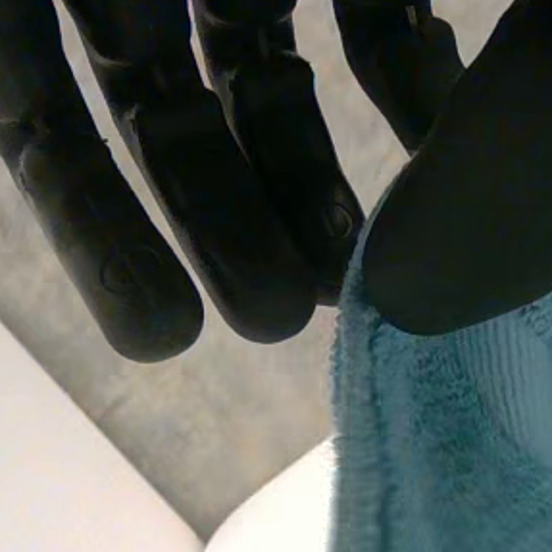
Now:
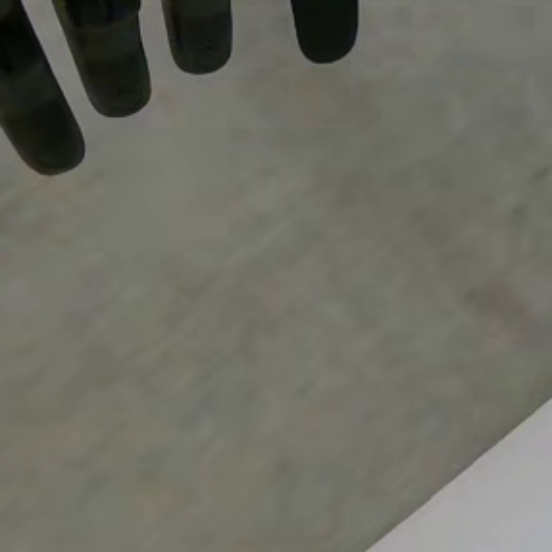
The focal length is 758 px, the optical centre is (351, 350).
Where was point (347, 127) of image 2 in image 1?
out of view
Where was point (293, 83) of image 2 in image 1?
out of view
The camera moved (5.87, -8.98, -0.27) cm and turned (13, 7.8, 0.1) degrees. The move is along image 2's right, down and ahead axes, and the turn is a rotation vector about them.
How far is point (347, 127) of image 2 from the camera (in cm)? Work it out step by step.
Match in image 1: out of view, so can't triangulate
Depth by eye ≈ 64.9 cm
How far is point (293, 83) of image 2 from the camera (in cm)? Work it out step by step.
Match in image 1: out of view, so can't triangulate
Depth by eye ≈ 64.0 cm
